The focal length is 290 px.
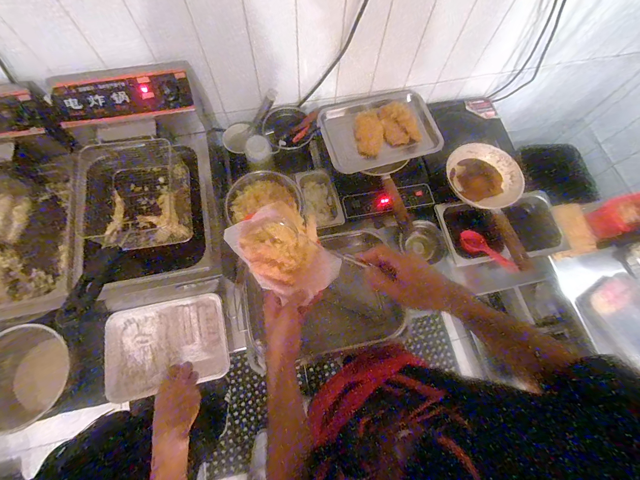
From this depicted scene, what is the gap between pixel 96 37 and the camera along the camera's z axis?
0.560m

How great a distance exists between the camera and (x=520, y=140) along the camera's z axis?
1429 mm

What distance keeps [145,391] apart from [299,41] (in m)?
0.860

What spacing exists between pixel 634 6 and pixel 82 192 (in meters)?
1.471

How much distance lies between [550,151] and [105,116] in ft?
5.517

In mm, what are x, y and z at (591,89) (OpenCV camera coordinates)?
(1035, -573, 1112)

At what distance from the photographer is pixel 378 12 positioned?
62.8cm

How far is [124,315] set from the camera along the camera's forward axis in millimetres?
686

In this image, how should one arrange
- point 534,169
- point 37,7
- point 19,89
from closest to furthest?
point 37,7 → point 19,89 → point 534,169

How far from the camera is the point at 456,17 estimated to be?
67.9 cm

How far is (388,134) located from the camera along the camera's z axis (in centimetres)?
79.3

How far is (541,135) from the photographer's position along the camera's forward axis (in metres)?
1.337

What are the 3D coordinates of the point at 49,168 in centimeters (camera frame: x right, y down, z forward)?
(-61.4, -16.2, 66.3)

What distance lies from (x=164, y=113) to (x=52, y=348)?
0.608 m

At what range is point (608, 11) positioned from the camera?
0.802m

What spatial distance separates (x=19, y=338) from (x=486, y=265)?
110.5 centimetres

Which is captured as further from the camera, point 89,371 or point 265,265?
point 89,371

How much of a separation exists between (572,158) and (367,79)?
1.122 m

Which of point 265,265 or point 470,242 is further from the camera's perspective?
point 470,242

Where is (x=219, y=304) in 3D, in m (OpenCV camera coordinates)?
(-0.245, 0.156, 0.708)

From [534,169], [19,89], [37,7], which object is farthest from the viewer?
[534,169]

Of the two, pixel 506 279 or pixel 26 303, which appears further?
pixel 506 279

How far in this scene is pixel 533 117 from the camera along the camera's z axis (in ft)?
4.250
